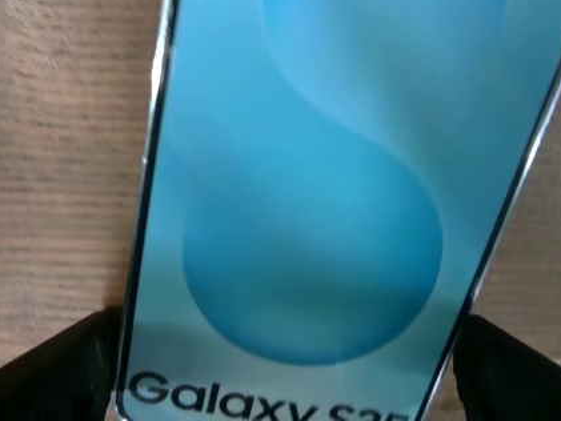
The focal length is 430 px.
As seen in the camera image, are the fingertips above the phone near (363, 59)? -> no
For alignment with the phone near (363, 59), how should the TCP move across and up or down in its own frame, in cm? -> 1.3 cm to the right; 5.9 cm up
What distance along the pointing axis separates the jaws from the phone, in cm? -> 0.5 cm
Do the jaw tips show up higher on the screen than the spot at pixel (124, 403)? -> yes
